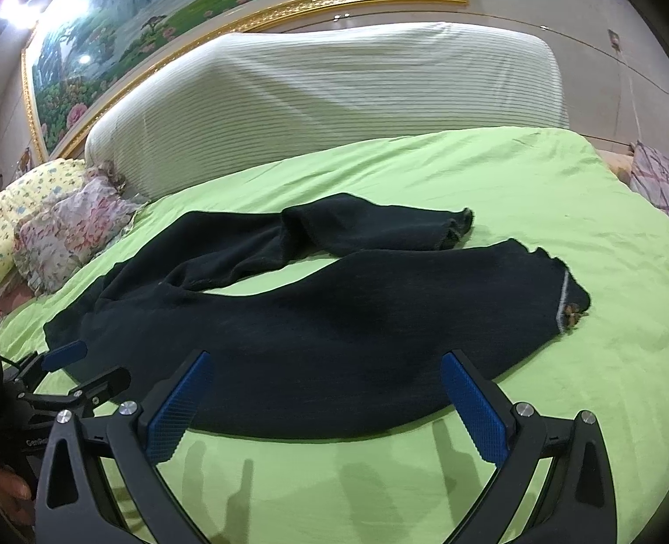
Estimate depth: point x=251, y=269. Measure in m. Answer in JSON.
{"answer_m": 0.31}
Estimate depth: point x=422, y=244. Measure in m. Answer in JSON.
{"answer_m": 0.23}
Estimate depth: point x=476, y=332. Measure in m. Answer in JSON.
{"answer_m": 0.16}
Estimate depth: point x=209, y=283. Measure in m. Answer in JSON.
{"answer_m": 0.30}
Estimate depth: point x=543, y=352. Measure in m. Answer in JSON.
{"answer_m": 0.13}
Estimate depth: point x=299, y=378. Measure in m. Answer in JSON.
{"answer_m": 0.17}
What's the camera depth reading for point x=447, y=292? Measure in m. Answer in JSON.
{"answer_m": 0.18}
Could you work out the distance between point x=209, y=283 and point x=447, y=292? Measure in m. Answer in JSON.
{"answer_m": 0.26}
